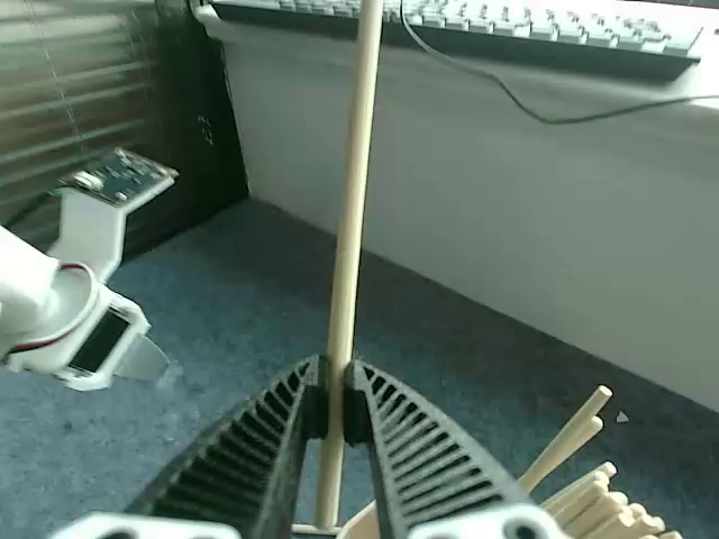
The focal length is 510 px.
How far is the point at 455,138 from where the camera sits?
490 millimetres

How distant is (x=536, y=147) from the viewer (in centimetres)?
43.6

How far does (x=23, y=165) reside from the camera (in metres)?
0.600

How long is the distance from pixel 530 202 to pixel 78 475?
1.574 feet

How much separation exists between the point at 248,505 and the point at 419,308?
0.527 metres

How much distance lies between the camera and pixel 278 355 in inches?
21.99

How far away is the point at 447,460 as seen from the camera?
91 millimetres

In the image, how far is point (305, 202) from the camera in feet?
2.540

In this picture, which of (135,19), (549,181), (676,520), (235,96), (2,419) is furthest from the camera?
(235,96)

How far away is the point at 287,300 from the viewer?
0.639 metres

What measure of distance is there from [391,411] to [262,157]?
73.8 centimetres

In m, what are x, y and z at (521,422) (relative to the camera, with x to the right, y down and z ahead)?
(0.137, 0.138, 0.458)

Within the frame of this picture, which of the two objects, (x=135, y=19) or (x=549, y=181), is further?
(x=135, y=19)

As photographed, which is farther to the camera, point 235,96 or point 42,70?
point 235,96

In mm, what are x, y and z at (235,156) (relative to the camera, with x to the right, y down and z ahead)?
(-218, -184, 820)

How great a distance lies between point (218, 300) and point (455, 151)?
35.6 centimetres

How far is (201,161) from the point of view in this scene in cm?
77.7
